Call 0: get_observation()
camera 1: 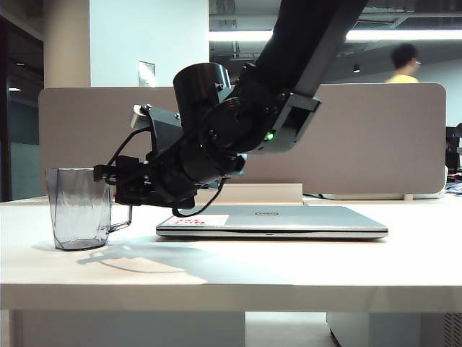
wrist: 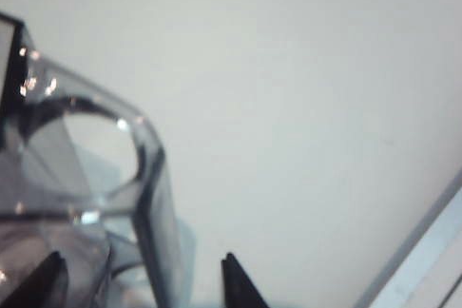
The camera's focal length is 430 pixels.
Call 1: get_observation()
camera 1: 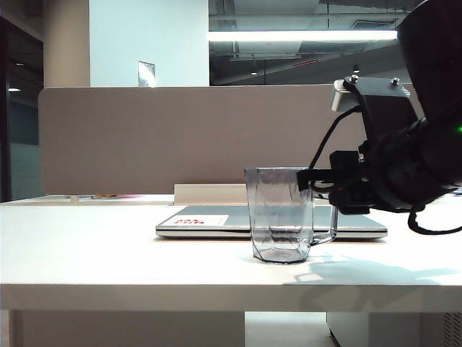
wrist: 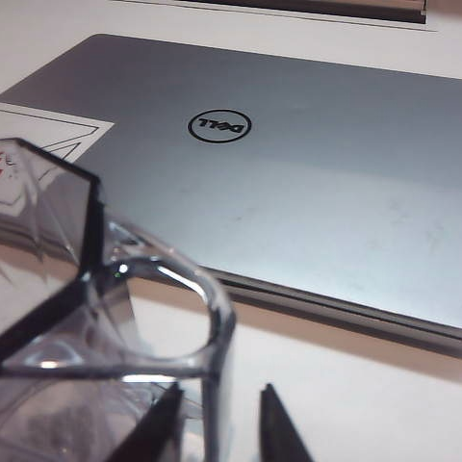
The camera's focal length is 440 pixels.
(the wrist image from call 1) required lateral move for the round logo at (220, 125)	left
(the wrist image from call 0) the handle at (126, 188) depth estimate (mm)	190
